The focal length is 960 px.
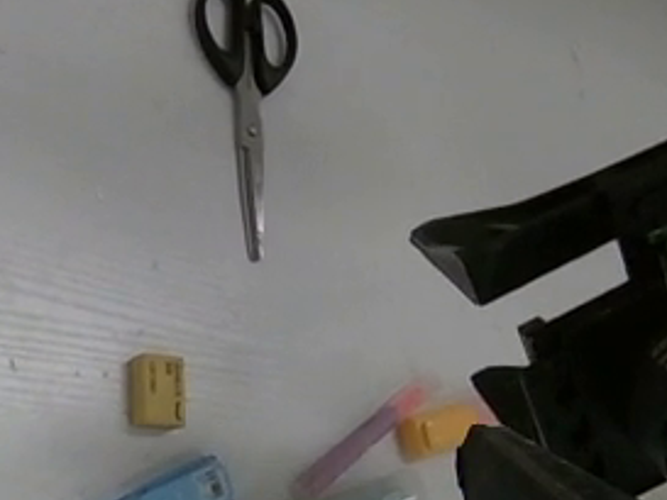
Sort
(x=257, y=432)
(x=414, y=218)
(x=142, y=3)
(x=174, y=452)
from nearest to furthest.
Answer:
(x=174, y=452) → (x=257, y=432) → (x=142, y=3) → (x=414, y=218)

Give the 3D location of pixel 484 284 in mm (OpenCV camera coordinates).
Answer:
(51, 12, 335)

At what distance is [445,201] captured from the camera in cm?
60.2

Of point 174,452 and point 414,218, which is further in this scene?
point 414,218

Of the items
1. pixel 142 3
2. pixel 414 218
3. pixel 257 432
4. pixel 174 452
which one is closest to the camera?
pixel 174 452

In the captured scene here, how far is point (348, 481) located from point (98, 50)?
0.816ft

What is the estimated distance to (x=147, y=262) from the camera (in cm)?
44.7

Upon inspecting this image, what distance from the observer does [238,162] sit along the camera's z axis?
502 mm

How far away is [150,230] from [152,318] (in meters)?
0.044

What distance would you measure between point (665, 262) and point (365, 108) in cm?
35.1

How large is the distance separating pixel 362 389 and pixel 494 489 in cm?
37.5

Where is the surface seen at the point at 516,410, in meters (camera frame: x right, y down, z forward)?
(0.072, 0.065, 0.388)

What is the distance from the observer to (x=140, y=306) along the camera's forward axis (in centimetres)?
43.6

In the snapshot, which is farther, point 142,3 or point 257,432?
point 142,3

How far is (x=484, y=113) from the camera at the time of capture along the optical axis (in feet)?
2.149

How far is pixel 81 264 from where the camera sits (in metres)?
0.423

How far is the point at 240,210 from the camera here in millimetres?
494

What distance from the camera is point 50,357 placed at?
39.9 centimetres

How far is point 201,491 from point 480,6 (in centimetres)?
41.7

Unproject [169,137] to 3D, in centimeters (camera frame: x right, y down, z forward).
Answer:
(-8.2, -5.6, 47.9)

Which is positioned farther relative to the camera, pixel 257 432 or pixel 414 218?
pixel 414 218

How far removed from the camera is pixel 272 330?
48.3cm

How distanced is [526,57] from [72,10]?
0.356 m
